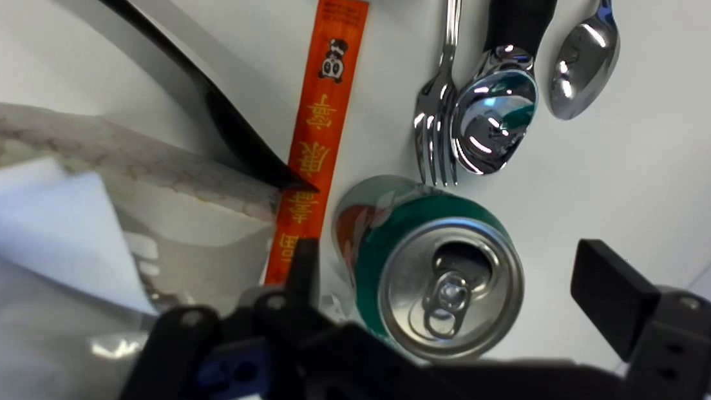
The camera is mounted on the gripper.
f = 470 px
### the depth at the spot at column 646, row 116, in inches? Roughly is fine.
about 12 inches

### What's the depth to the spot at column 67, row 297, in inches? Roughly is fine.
about 6 inches

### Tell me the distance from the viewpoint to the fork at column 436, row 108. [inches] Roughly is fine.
about 11 inches

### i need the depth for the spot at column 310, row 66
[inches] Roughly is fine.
about 11 inches

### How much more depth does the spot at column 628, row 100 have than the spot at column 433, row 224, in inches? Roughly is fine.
about 5 inches

